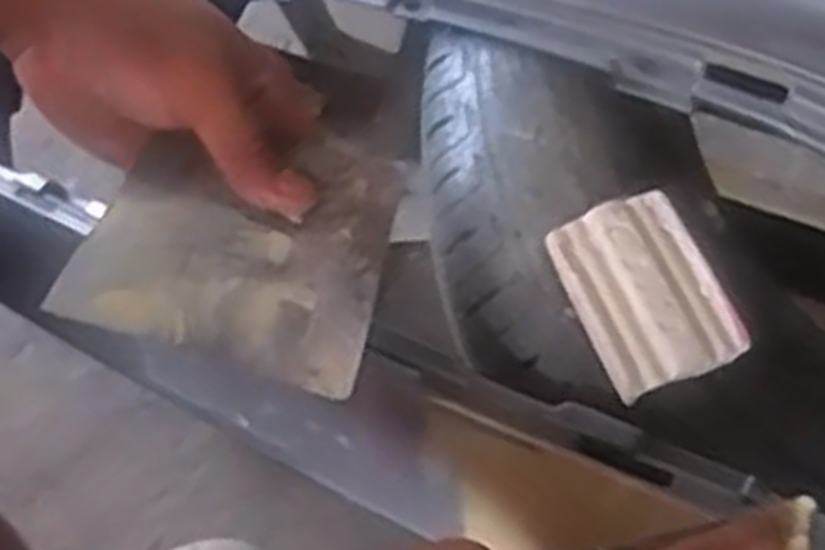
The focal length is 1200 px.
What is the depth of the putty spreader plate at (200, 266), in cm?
42.7
